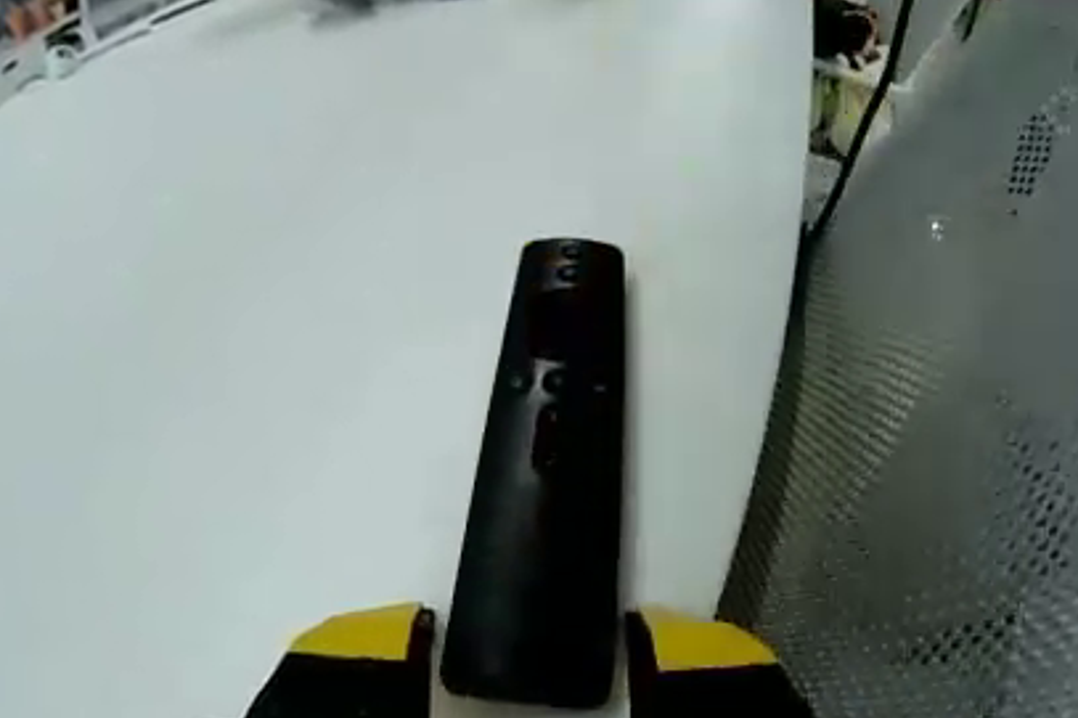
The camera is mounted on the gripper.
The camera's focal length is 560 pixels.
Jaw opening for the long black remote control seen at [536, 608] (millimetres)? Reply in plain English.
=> Around 35 mm, I'd say.
